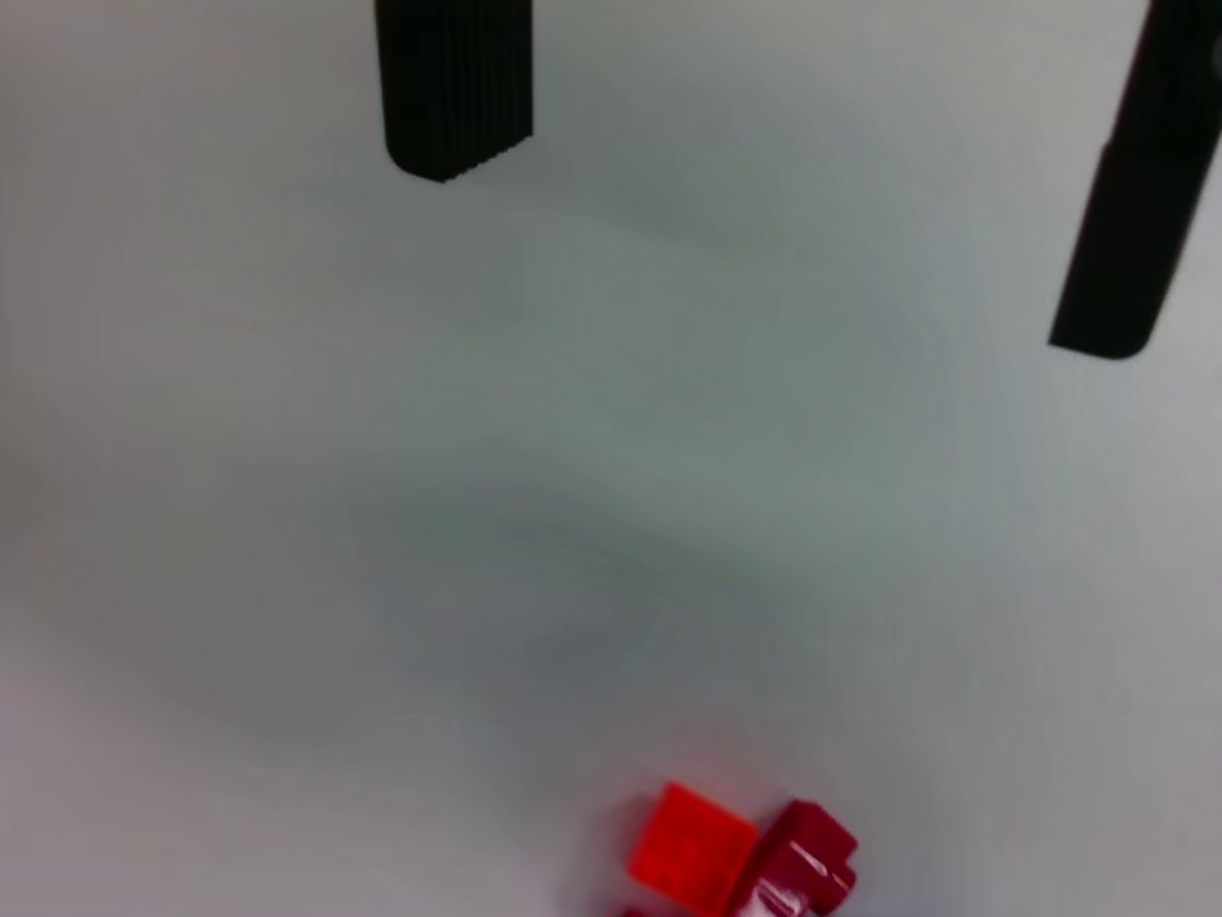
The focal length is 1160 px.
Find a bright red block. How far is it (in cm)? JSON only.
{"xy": [694, 851], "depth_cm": 18.1}
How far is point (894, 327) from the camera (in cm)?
21.3
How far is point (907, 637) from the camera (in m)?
0.200
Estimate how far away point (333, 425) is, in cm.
20.5
